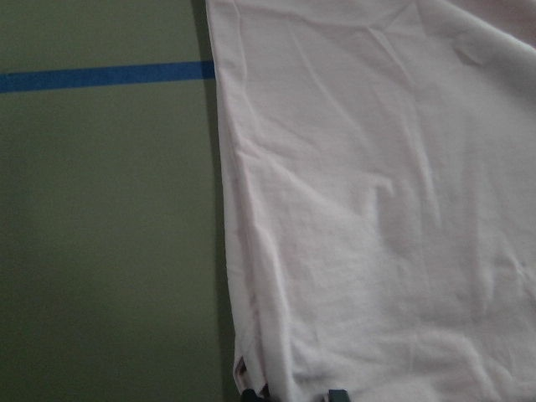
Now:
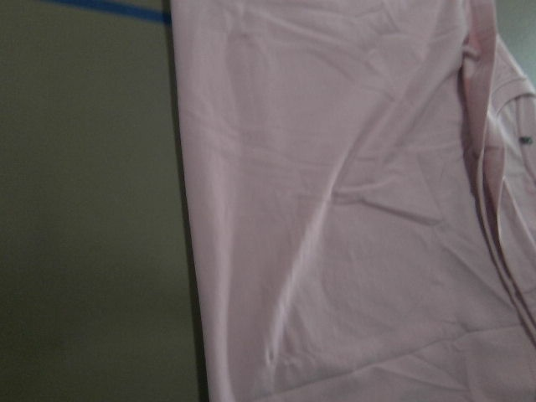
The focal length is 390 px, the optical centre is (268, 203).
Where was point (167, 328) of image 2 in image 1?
out of view
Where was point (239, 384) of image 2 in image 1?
out of view
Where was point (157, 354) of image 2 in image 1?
out of view
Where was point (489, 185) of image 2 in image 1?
out of view
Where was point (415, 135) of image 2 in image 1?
out of view
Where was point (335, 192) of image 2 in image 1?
out of view
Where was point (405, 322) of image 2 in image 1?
out of view
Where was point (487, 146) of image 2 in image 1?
out of view
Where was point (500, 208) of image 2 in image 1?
out of view
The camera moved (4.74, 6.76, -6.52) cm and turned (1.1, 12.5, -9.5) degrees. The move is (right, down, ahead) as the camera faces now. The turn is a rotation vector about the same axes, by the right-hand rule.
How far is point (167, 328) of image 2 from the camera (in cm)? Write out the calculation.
Same point in image 1: out of view, so can't triangulate
Depth by eye ≈ 22.5 cm
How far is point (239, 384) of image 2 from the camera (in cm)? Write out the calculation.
Same point in image 1: out of view, so can't triangulate
Depth by eye ≈ 23.2 cm
